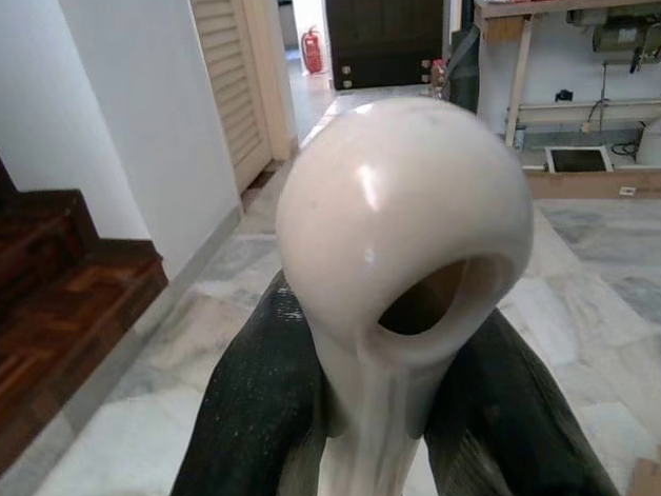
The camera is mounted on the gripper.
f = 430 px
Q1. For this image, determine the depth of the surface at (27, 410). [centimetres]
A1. 89.0 cm

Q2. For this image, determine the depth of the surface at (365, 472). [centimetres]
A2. 8.4 cm

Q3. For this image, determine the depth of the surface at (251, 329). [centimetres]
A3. 7.0 cm

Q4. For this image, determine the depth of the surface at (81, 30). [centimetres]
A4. 100.1 cm

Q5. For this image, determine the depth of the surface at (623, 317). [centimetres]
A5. 112.0 cm

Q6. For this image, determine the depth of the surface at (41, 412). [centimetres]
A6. 92.0 cm

